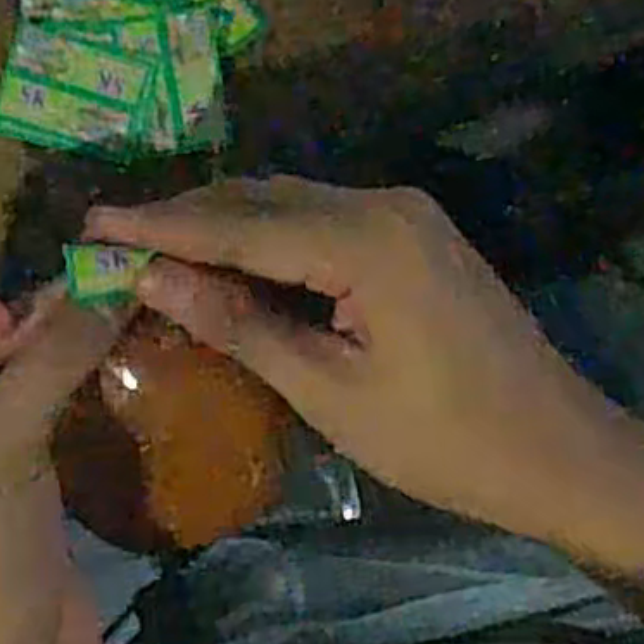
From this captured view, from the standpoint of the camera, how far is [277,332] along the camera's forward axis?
1.035ft

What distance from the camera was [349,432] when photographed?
1.027ft

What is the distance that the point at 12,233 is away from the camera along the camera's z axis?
392 millimetres

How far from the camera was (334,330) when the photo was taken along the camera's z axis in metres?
0.32

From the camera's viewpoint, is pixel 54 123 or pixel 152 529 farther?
pixel 54 123

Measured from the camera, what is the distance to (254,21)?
411mm

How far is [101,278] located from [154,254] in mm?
17

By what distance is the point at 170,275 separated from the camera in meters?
0.32

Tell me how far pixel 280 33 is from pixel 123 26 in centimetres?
5.8

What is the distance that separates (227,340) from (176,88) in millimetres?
127

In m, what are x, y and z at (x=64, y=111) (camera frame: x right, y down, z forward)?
(-0.093, -0.076, 0.399)

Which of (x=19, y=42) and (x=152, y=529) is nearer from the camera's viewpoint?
(x=152, y=529)

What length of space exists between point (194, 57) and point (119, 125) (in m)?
0.04

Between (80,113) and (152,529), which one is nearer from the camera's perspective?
(152,529)

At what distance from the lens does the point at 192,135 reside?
404mm

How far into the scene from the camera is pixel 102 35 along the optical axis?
40.2cm

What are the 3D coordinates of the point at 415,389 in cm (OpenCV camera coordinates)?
(2.5, 1.8, 31.4)

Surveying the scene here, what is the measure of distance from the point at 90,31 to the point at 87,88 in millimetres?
21

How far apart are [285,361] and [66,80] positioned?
0.15 meters

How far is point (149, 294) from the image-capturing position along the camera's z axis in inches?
12.44

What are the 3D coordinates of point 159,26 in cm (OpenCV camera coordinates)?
(-5.9, -10.7, 40.4)
